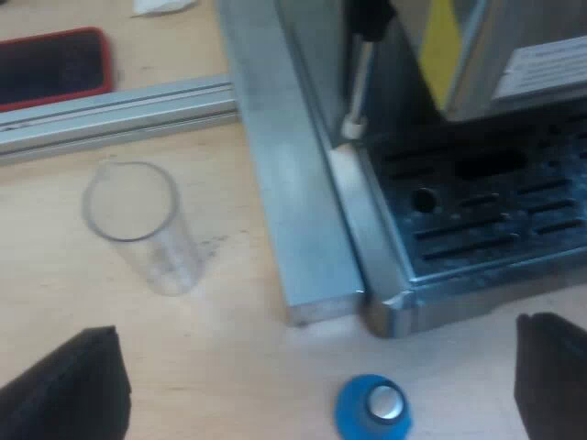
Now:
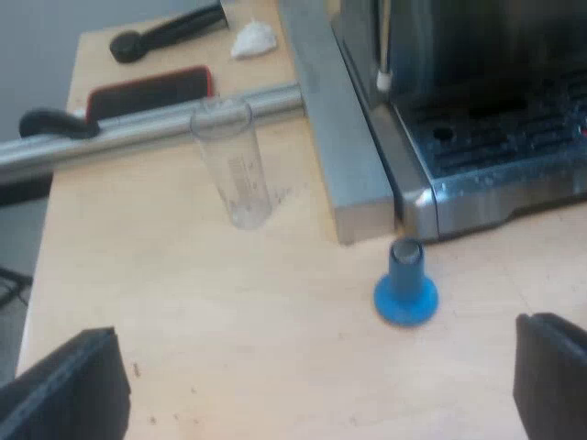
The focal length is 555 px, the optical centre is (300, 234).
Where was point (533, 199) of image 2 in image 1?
[525, 292]
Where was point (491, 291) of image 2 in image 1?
[468, 405]
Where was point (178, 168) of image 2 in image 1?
[70, 194]
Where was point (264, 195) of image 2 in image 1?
[193, 266]
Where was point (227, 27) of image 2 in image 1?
out of view
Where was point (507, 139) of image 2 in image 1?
[503, 218]
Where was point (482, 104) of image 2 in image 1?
[473, 157]
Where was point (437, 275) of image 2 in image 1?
[409, 379]
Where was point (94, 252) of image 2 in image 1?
out of view
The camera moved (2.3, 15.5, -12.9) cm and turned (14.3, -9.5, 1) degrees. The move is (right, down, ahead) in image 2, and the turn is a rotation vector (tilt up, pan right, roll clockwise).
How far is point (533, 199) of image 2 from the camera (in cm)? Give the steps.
In image 1: (525, 292)
Lens distortion: small
Corrected for the turn = (525, 292) rotated by (-14.3, 9.5, -1) degrees = (663, 446)
Parallax in y = 446 - 199 = 247 px
Pixels from centre = 446 - 234 = 212 px
Depth = (focal length × move down - pixels from centre × move ahead) / parallax = (555 × 15.5 - 212 × (-12.9)) / 247 = (8602.5 - (-2734.8)) / 247 = 11337.3 / 247 = 45.9 cm
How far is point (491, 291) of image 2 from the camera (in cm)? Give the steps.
In image 1: (468, 405)
Lens distortion: small
Corrected for the turn = (468, 405) rotated by (-14.3, 9.5, -1) degrees = (609, 589)
Parallax in y = 589 - 291 = 298 px
Pixels from centre = 589 - 234 = 355 px
Depth = (focal length × move down - pixels from centre × move ahead) / parallax = (555 × 15.5 - 355 × (-12.9)) / 298 = (8602.5 - (-4579.5)) / 298 = 13182 / 298 = 44.2 cm
